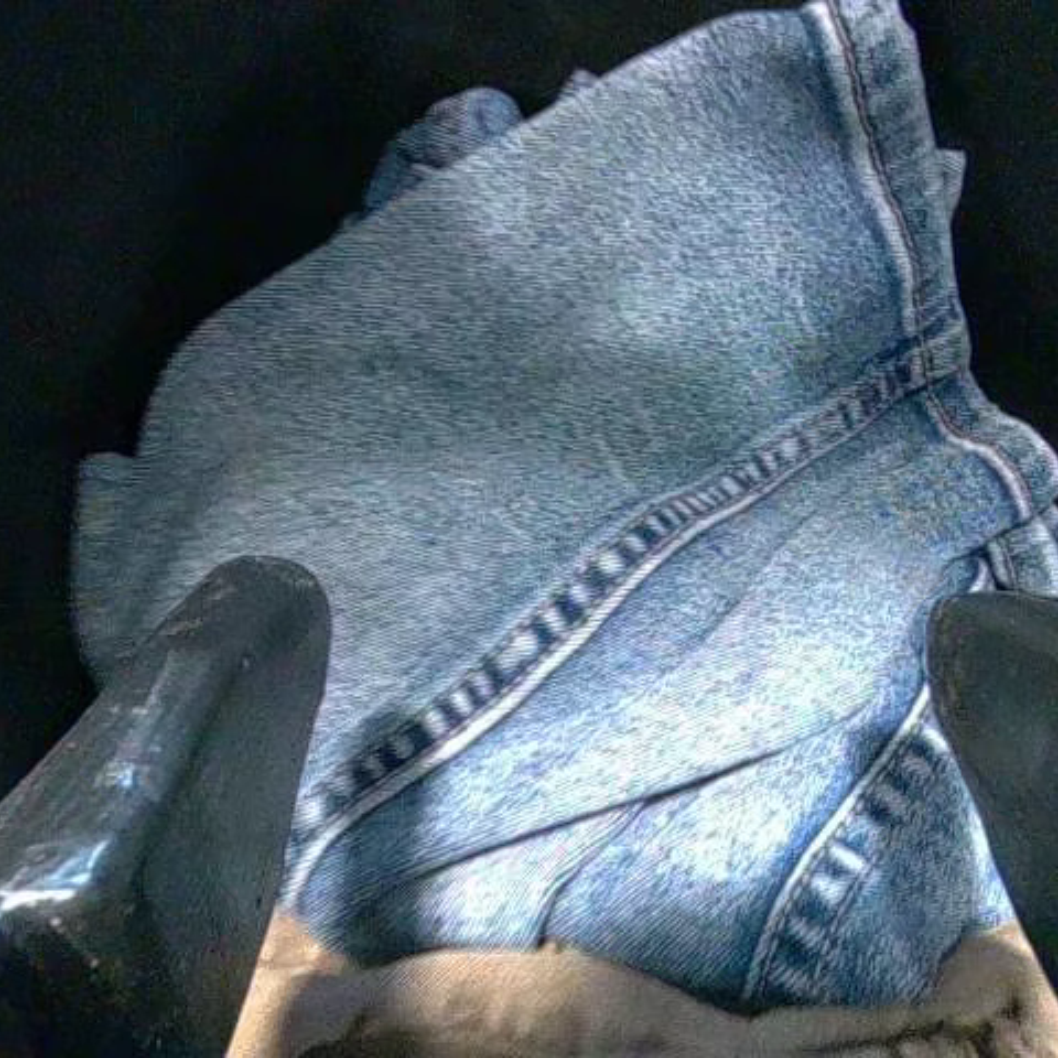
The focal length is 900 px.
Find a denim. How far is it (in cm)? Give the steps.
Position in the image: (618, 430)
Edges: (425, 166), (770, 1006)
Span in pixels = √((770 - 425)² + (1006 - 166)²) = 908 px
True span ≈ 14.6 cm
Distance = focal length × true span / span in pixels = 900 × 14.6 / 908 = 14.5 cm
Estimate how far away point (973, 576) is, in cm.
15.1
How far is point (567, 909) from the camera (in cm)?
13.6
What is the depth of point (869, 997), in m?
0.12
